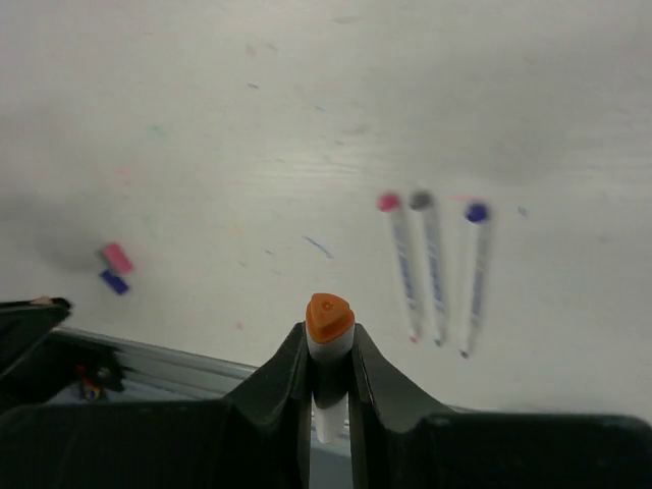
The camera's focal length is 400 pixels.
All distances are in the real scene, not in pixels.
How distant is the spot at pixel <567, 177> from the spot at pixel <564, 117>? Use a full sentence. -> The Euclidean distance from the spot at pixel <564, 117> to the spot at pixel <567, 177> measures 1.2 in.
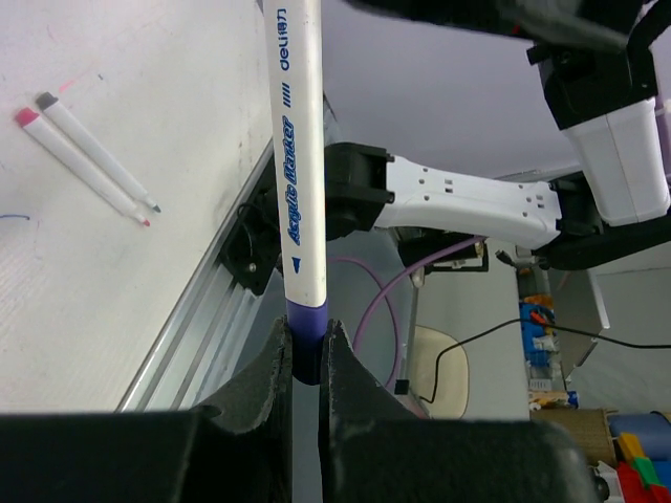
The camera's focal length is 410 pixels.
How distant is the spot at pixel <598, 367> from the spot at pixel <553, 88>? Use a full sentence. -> The Euclidean distance from the spot at pixel <553, 88> to the spot at pixel <598, 367> measures 98.3 in.
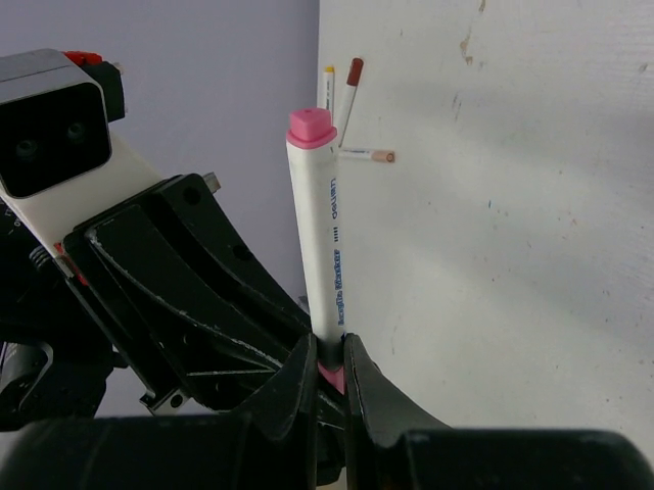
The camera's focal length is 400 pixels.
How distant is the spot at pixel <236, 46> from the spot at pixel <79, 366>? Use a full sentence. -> The Euclidean distance from the spot at pixel <79, 366> to the spot at pixel <236, 46> measures 18.6 in.
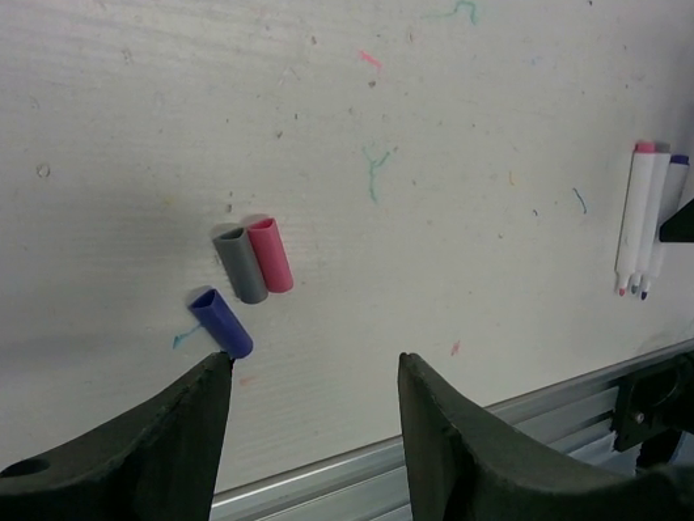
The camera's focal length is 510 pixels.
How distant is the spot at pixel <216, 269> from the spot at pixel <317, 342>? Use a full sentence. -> The Euclidean distance from the spot at pixel <317, 342> to the spot at pixel <216, 269> measures 2.5 in.
